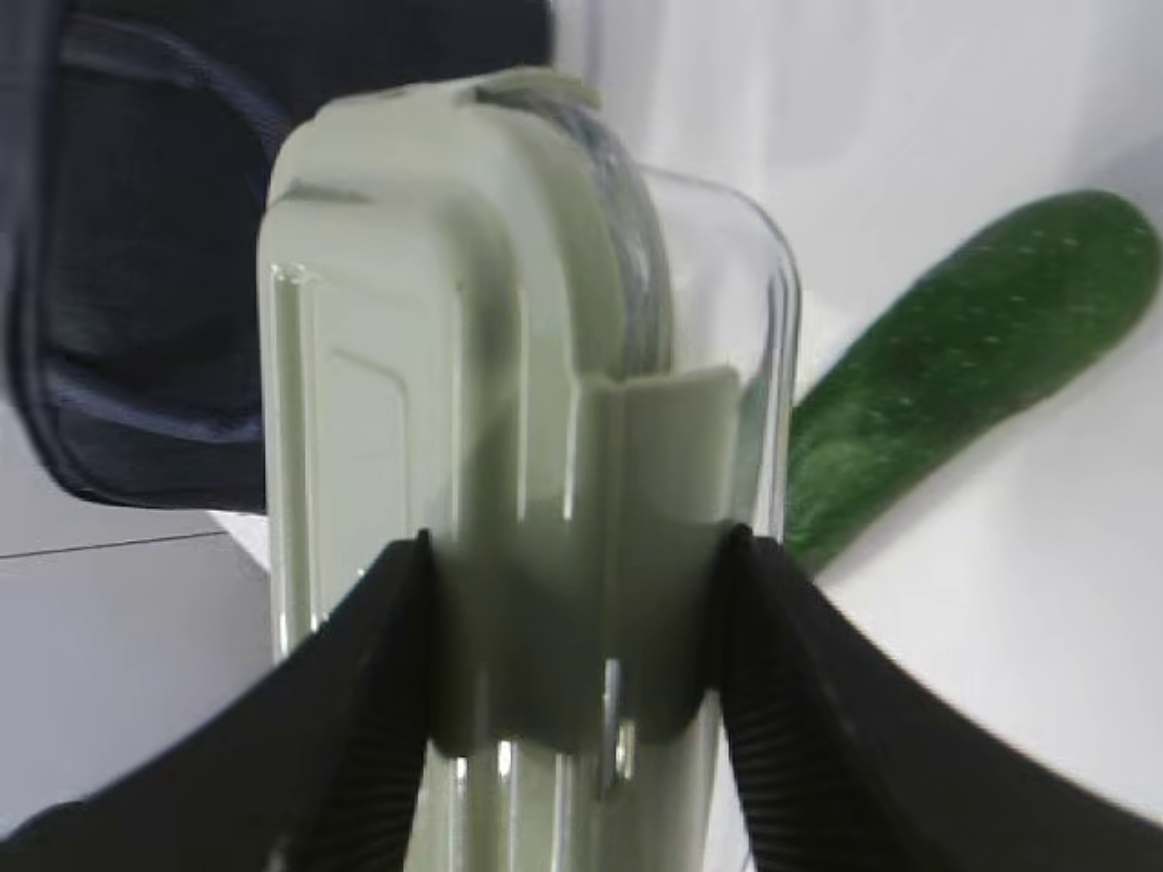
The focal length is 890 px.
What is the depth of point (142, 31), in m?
0.302
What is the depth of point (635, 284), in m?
0.100
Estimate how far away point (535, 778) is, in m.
0.109
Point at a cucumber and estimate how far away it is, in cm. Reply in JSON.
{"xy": [1043, 291], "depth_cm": 20.9}
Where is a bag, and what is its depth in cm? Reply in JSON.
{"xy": [148, 109], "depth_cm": 30.8}
